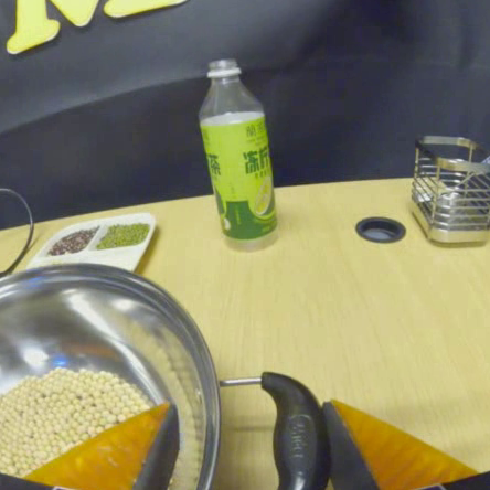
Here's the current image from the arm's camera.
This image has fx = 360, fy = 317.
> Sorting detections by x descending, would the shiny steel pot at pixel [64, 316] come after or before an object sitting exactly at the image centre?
after
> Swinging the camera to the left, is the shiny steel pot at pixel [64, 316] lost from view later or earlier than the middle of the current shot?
later
